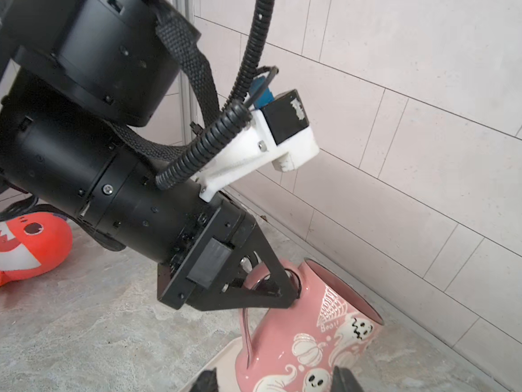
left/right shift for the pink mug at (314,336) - Right by 2.5 cm.
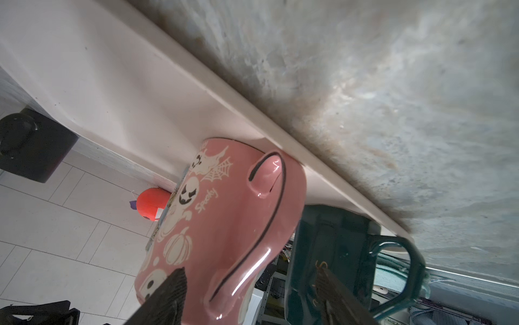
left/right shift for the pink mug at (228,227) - Left by 1.7 cm.
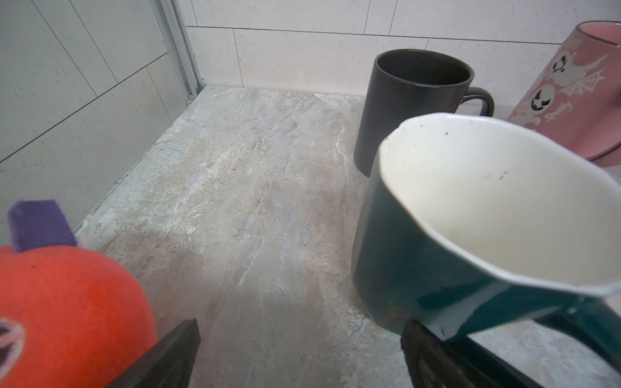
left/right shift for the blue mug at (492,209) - Right by 9.8 cm.
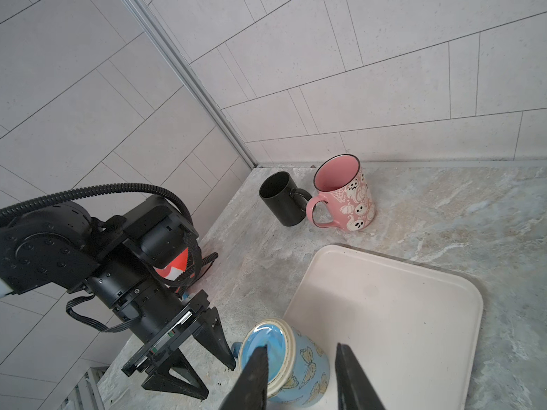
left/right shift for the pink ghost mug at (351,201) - Right by 8.3 cm.
